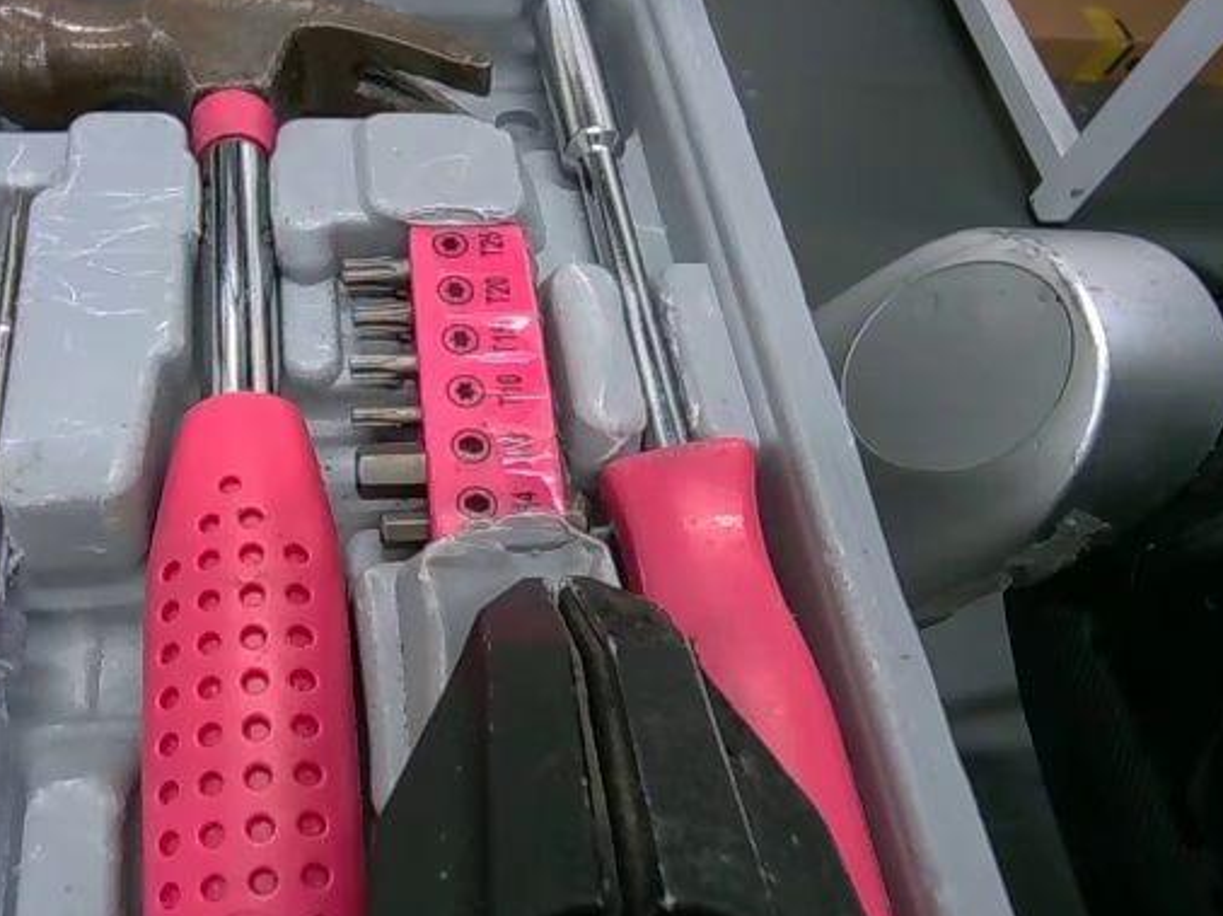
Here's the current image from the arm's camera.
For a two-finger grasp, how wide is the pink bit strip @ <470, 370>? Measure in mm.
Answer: 15
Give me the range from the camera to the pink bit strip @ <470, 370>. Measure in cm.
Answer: 11.1
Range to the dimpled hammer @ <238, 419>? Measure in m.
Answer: 0.103
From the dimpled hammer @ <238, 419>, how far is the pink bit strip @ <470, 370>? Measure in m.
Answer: 0.027
